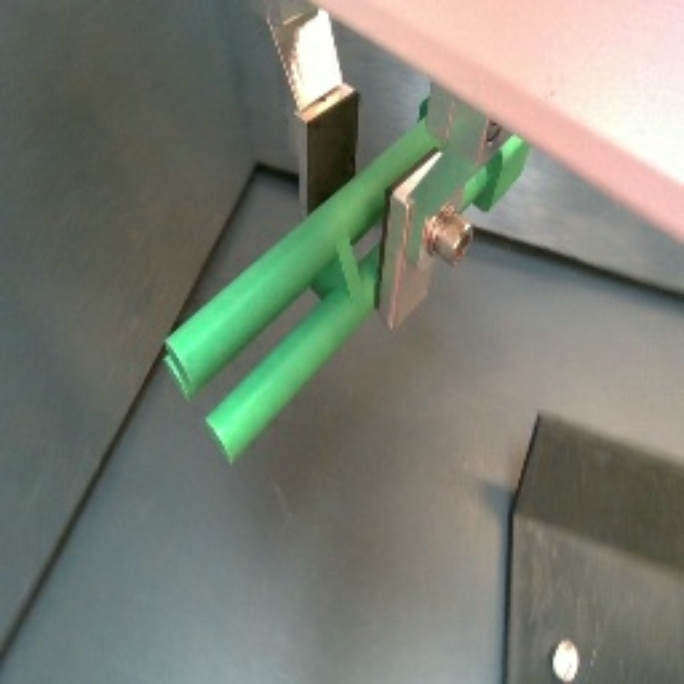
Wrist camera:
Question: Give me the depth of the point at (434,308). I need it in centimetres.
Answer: about 27.4 cm

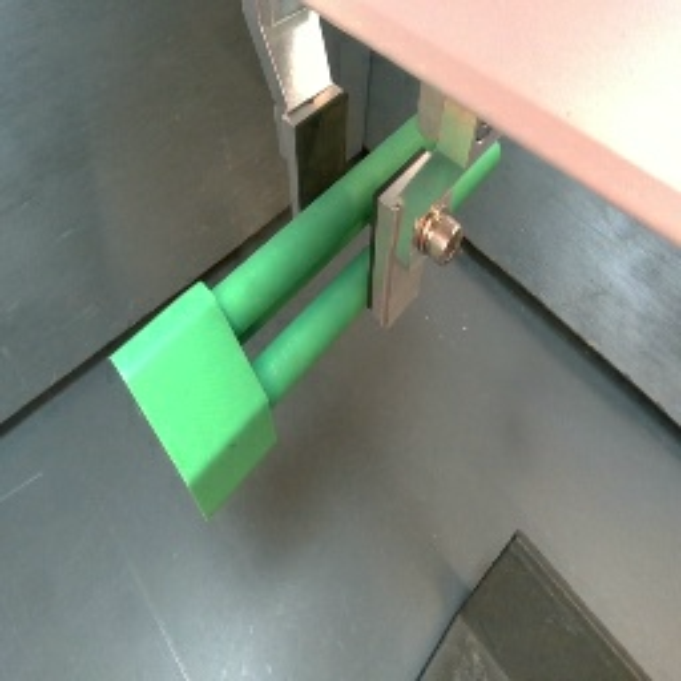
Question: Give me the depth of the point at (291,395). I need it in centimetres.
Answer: about 24.0 cm

